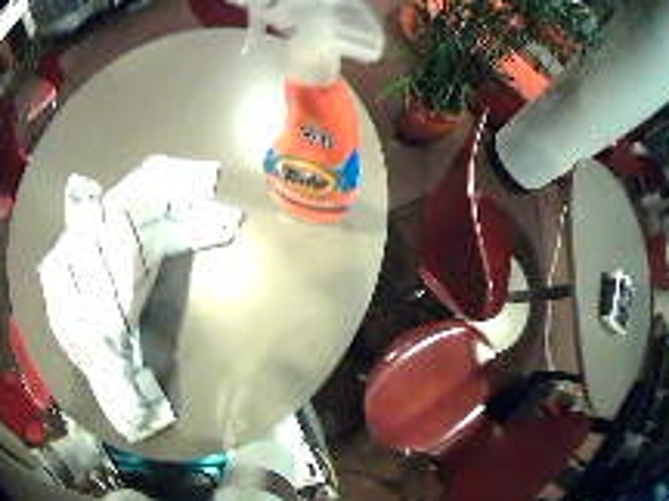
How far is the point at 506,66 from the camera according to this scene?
4.082 ft

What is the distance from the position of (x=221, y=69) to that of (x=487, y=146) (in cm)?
197.5

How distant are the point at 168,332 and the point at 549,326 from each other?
7.110 ft

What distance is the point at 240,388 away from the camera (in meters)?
0.28

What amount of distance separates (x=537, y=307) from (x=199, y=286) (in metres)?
2.01

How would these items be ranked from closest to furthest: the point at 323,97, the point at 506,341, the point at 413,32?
1. the point at 323,97
2. the point at 506,341
3. the point at 413,32

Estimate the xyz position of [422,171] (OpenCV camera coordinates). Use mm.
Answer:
(564, -502, 1379)

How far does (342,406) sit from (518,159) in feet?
6.01

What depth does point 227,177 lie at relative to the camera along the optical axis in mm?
345

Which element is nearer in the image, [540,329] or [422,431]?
[422,431]

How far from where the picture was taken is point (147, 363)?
0.26 metres

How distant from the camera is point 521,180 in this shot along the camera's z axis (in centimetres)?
128.0

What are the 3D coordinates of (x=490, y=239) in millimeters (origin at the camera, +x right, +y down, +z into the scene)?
(768, -45, 1005)

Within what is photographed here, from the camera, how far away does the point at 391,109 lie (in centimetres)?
148.5

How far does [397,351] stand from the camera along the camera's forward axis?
2.208 ft

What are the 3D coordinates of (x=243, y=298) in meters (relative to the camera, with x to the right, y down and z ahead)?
(-0.125, 0.066, 0.305)

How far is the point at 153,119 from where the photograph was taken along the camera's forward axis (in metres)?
0.36

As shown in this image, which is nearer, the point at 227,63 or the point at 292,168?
the point at 292,168

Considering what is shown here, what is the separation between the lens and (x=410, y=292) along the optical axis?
1.18 metres

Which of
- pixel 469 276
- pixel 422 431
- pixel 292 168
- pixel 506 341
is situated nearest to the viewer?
pixel 292 168

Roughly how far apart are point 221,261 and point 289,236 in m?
0.10

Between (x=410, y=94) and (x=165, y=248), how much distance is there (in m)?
1.29

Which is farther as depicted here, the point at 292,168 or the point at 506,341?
the point at 506,341
